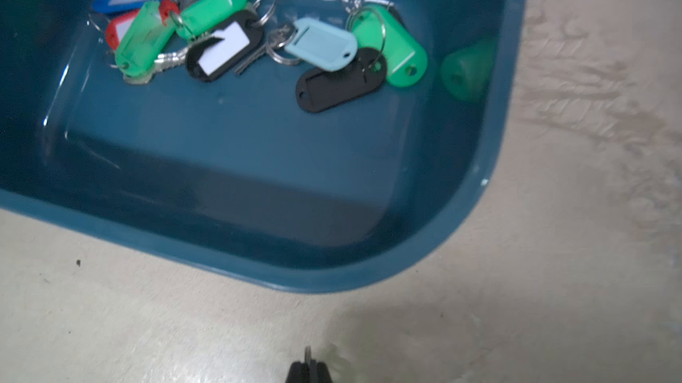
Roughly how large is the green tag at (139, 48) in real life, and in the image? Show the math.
Actual size ≈ 4.1 cm
Opposite edges: (124, 74), (160, 15)
Size in the image = √((160 − 124)² + (74 − 15)²) = 69 px
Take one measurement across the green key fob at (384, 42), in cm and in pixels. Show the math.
Actual size ≈ 5.0 cm
Opposite edges: (358, 13), (419, 80)
Size in the image = √((419 − 358)² + (80 − 13)²) = 91 px
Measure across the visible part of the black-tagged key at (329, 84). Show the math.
Actual size ≈ 5.0 cm
Opposite edges: (296, 98), (385, 62)
Size in the image = √((385 − 296)² + (98 − 62)²) = 96 px
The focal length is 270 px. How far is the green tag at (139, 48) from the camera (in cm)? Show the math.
Depth = focal length × actual size / size in the image = 270 × 4.1 / 69 = 16.0 cm
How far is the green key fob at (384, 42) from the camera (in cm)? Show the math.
Depth = focal length × actual size / size in the image = 270 × 5.0 / 91 = 14.8 cm
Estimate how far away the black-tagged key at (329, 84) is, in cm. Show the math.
Depth = focal length × actual size / size in the image = 270 × 5.0 / 96 = 14.1 cm
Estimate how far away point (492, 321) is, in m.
0.12
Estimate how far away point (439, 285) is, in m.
0.13
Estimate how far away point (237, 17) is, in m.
0.16
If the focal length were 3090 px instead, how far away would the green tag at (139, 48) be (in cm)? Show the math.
Depth = focal length × actual size / size in the image = 3090 × 4.1 / 69 = 183.6 cm
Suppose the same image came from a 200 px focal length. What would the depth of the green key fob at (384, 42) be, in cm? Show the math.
Depth = focal length × actual size / size in the image = 200 × 5.0 / 91 = 11.0 cm
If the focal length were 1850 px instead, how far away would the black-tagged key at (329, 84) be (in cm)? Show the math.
Depth = focal length × actual size / size in the image = 1850 × 5.0 / 96 = 96.4 cm
